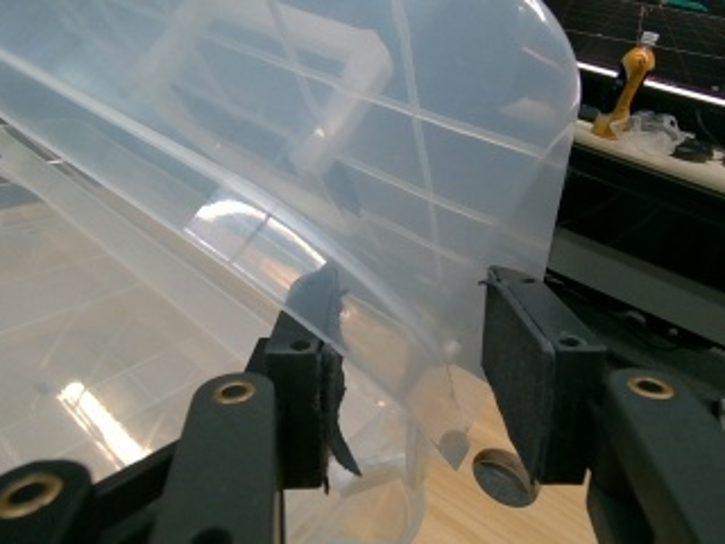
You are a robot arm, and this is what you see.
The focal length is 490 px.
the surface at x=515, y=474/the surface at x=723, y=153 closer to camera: the surface at x=515, y=474
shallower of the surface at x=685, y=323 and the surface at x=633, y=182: the surface at x=633, y=182
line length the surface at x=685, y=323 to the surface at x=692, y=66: 2.3 feet
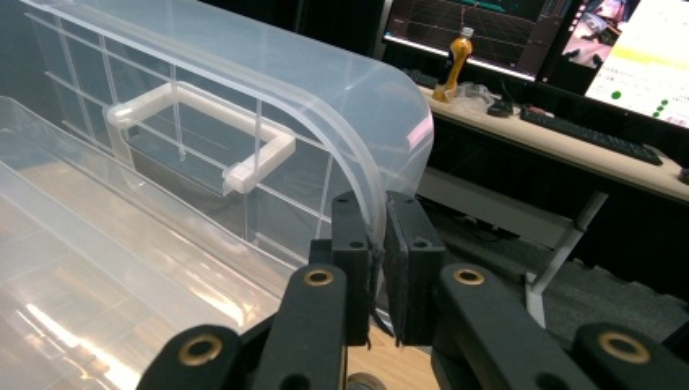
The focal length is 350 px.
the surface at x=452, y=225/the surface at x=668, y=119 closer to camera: the surface at x=668, y=119
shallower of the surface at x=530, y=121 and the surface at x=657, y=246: the surface at x=530, y=121
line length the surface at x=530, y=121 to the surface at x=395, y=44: 1.9 feet
